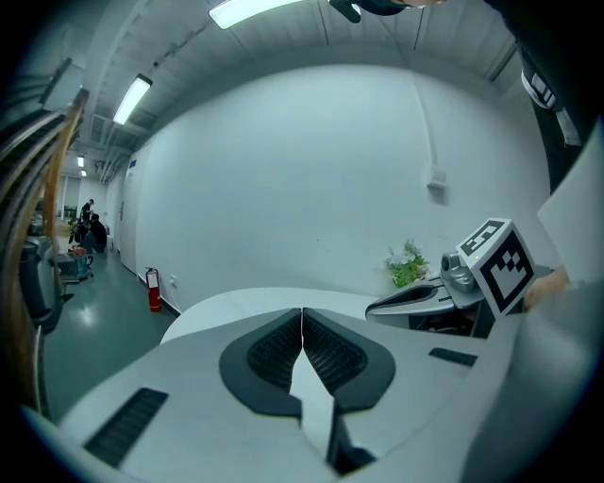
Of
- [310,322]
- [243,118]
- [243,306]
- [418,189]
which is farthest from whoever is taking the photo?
[243,118]

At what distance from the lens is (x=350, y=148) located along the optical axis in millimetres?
616

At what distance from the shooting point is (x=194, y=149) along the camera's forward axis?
0.941 meters

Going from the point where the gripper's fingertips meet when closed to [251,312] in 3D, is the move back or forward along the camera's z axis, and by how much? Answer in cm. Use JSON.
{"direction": "forward", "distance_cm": 28.5}

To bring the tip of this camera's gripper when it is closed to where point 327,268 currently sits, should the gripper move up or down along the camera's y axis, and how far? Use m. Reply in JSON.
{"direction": "down", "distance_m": 0.091}

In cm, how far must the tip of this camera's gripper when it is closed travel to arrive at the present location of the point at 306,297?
47.5

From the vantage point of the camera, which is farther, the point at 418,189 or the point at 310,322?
the point at 418,189

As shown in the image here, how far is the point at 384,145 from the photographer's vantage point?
56.8 cm

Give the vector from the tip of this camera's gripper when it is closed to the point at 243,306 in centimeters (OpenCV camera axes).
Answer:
(-19.7, 16.9, 31.1)

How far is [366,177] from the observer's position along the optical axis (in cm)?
60.2

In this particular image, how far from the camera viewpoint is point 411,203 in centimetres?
54.8

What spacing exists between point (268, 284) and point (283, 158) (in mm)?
691

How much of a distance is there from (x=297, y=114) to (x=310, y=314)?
0.980 meters

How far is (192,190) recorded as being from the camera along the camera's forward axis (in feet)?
3.065

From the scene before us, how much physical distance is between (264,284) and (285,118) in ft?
3.232

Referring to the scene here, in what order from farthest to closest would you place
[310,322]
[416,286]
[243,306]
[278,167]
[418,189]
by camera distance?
[278,167] > [418,189] > [243,306] > [416,286] > [310,322]

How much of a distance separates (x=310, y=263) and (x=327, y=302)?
0.213 meters

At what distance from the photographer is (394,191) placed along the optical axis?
567 mm

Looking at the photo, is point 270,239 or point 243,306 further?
point 270,239

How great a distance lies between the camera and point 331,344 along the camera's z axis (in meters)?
0.069

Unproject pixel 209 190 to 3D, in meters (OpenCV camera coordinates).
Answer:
(-0.635, -0.336, 0.872)

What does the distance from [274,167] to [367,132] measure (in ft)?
1.721

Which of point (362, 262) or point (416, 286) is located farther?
point (362, 262)

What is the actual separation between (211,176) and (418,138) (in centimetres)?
127.7

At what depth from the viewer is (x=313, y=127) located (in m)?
0.663

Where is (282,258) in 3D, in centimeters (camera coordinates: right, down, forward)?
(-9.5, 10.2, 72.6)

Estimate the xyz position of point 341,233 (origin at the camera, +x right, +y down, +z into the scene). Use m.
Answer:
(0.184, -0.021, 0.643)
